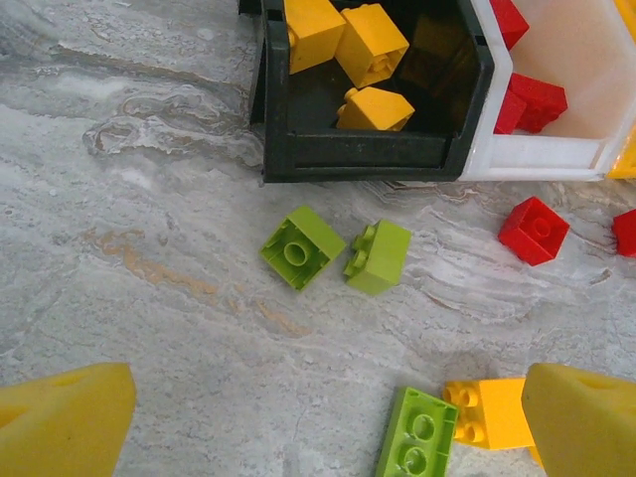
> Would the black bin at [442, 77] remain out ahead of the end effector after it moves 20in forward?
no
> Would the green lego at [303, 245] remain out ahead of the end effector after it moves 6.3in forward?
no
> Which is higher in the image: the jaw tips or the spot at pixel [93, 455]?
the jaw tips
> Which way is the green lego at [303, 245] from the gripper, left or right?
left
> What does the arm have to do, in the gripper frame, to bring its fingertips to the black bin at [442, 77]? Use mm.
69 right, then 59 up, then 184 forward
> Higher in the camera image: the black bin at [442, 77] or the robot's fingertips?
the black bin at [442, 77]
